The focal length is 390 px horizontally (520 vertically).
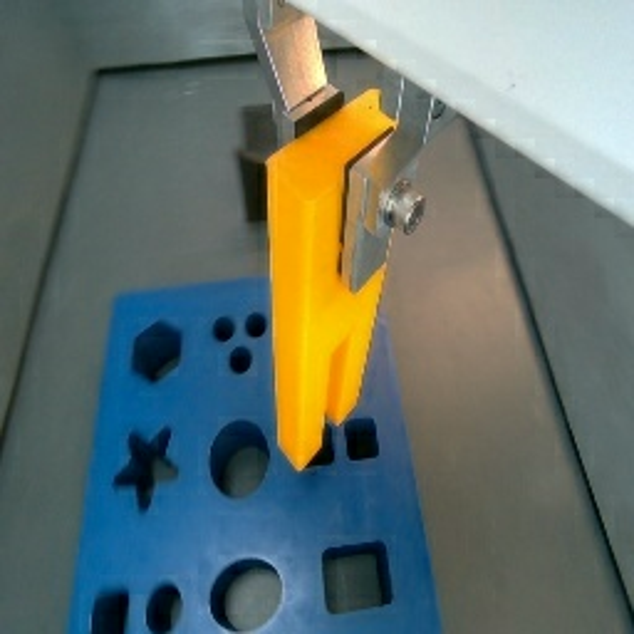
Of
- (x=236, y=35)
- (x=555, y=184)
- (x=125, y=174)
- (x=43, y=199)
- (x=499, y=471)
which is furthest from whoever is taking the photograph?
(x=236, y=35)

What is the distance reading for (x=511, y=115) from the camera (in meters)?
0.07

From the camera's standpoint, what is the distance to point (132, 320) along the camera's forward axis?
0.32 meters

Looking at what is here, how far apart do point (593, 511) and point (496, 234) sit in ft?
0.72

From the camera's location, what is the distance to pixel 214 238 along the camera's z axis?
1.386 ft

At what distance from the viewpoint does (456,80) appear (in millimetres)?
71

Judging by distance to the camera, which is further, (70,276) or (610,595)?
(70,276)

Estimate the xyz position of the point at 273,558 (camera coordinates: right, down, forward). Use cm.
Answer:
(-2.3, 11.7, 25.2)

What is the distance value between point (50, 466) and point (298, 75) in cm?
33.4

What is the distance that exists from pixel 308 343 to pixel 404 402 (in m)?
0.22

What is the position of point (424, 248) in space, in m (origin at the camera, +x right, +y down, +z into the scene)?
(0.124, -0.057, 0.417)

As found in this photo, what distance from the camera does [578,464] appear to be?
32.5cm

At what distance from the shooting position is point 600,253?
1.143ft

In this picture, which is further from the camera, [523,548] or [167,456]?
[523,548]

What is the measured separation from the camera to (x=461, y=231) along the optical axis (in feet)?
1.40

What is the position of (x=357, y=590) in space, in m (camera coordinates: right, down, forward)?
(0.036, 0.152, 0.288)

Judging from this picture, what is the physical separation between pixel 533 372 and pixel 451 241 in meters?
0.13

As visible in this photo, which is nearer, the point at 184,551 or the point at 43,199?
the point at 184,551

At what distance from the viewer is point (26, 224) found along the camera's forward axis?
1.308ft

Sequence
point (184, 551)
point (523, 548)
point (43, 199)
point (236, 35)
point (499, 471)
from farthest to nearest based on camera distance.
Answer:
1. point (236, 35)
2. point (43, 199)
3. point (499, 471)
4. point (523, 548)
5. point (184, 551)

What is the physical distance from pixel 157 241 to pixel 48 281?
113 millimetres

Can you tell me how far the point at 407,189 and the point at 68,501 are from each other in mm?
335

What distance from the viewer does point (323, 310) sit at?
142mm
